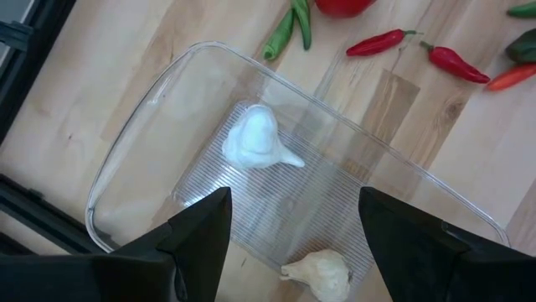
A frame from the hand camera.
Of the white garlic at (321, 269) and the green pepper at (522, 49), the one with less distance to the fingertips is the white garlic.
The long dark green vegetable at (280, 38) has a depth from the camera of 263 millimeters.
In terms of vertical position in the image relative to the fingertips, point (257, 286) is further down.
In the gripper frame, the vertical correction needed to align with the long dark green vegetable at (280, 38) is 71 millimeters up.
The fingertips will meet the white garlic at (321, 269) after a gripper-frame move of 32 millimeters right, 113 millimeters down and 84 millimeters forward.
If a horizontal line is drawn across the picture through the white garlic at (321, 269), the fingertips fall above it.
